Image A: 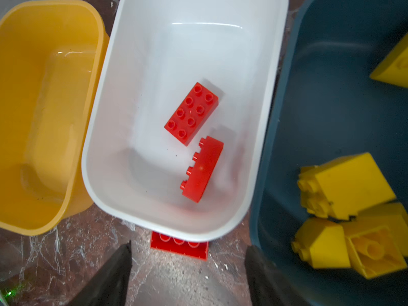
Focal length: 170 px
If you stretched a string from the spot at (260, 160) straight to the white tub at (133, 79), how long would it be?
17.0 cm
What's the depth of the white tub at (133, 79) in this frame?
20.3 cm
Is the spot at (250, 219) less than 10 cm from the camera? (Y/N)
N
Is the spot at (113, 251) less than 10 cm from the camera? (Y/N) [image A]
N
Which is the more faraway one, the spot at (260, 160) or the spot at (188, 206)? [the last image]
the spot at (188, 206)
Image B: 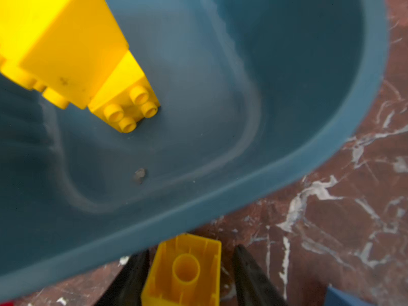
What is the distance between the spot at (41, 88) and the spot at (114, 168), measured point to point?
5.4 cm
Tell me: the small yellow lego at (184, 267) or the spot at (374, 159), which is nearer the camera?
the small yellow lego at (184, 267)
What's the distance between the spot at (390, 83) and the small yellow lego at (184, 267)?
16.1 cm
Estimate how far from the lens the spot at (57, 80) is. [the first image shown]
24.4 cm
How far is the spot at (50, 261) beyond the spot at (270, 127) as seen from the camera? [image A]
7.5 cm
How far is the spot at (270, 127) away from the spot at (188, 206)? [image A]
11.6 cm
